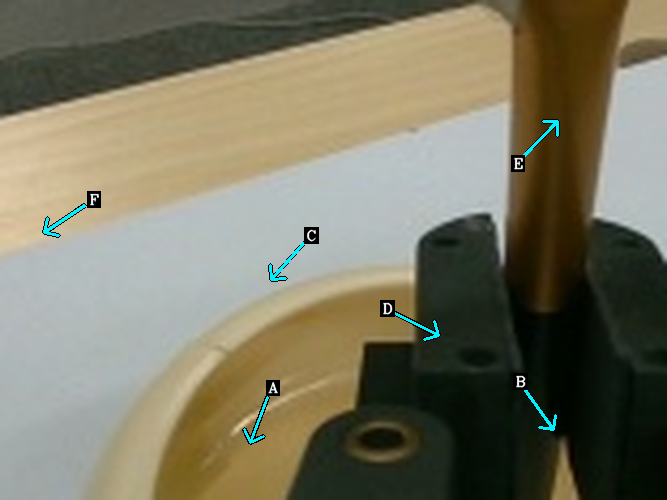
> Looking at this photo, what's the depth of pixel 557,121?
3.4 inches
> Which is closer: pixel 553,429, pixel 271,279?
pixel 553,429
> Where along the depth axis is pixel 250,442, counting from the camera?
6.5 inches
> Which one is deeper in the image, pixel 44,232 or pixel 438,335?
pixel 44,232
